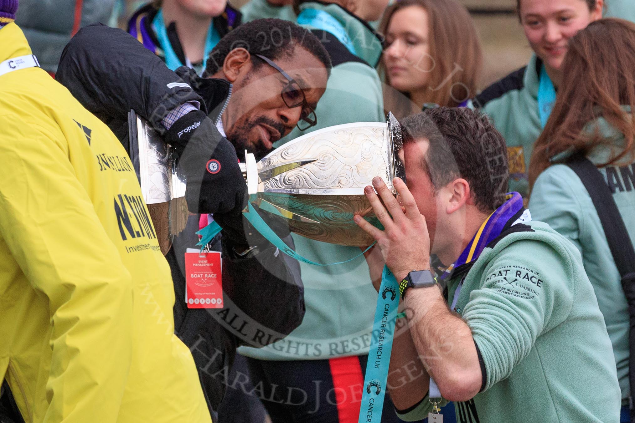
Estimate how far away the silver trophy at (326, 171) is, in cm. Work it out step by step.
Endpoints: (257, 175), (404, 175)
Actual span ≈ 27.9 cm
Span in pixels = 404 − 257 = 147 px
Focal length ≈ 7390 px
Depth = focal length × actual span / span in pixels = 7390 × 27.9 / 147 = 1402.6 cm
